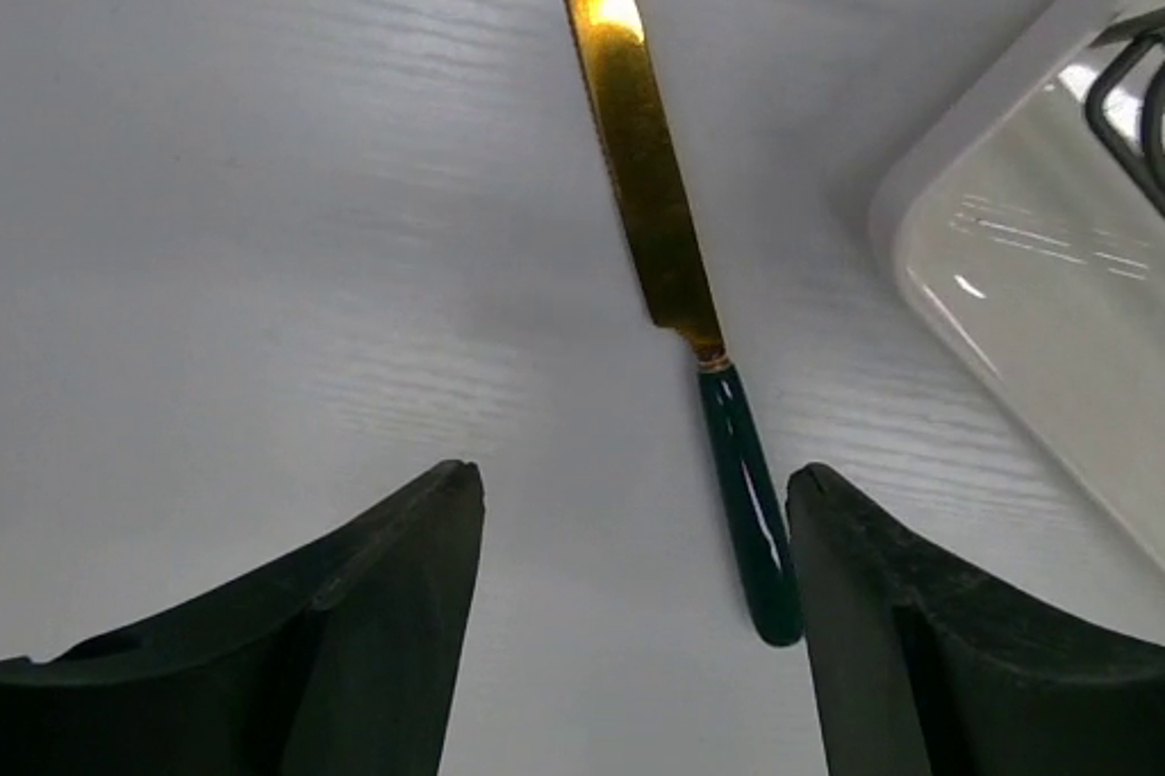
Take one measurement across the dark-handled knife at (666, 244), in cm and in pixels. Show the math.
Actual size ~ 1.4 cm
Edges: (633, 254), (695, 237)
Apparent size = sqrt((695 - 633)**2 + (254 - 237)**2) = 64 px
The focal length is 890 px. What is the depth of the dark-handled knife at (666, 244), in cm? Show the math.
Distance from the camera = focal length * actual size / apparent size = 890 * 1.4 / 64 = 19.5 cm
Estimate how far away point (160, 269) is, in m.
0.197
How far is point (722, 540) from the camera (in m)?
0.231
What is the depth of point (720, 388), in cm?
21.3
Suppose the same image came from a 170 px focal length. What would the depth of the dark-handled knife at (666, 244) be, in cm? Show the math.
Distance from the camera = focal length * actual size / apparent size = 170 * 1.4 / 64 = 3.7 cm
